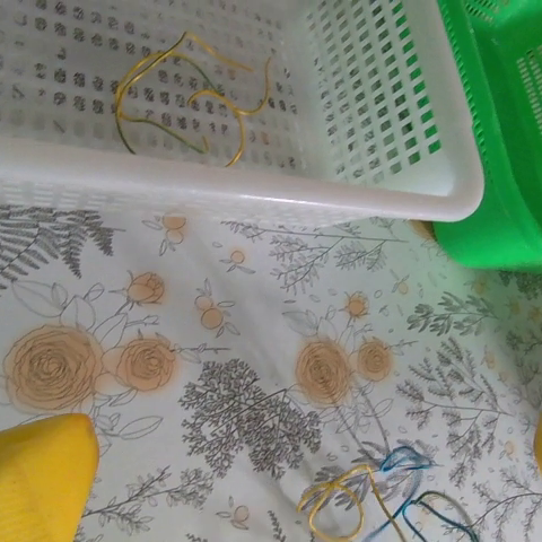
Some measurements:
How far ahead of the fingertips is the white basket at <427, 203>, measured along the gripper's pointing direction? roughly 13.2 cm
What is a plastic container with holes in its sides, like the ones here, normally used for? Holding and storing small items
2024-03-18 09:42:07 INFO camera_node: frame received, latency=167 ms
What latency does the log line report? 167 ms
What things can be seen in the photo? White basket, green basket, coloured strands, floral-patterned surface, yellow gripper tips
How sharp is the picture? Somewhat soft and grainy
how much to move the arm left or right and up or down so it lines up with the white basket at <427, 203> right 5.5 cm, up 1.0 cm
